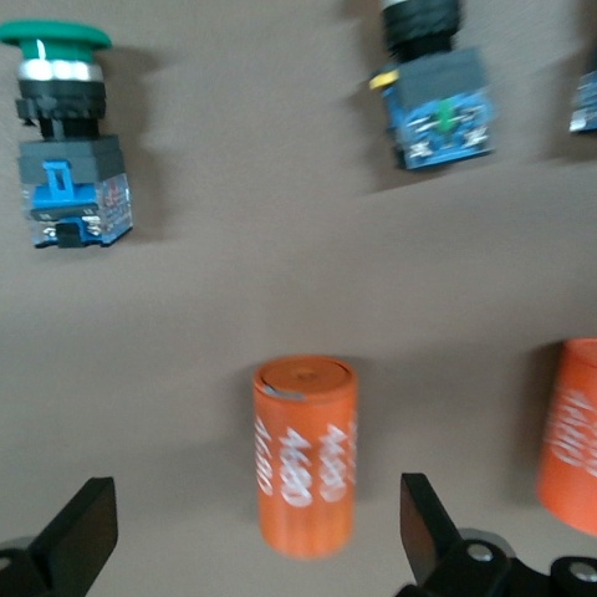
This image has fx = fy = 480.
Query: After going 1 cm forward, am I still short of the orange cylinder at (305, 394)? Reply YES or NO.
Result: YES
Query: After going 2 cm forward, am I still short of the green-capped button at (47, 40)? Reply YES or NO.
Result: NO
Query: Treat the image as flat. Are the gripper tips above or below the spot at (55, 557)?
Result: above
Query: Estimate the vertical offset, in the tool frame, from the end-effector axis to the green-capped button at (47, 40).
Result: up: 15.0 cm
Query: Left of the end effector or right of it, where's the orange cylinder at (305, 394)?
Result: right
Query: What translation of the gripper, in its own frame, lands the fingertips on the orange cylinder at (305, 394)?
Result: right: 1.6 cm, up: 2.3 cm, forward: 3.2 cm
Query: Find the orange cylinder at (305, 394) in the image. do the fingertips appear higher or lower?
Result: lower
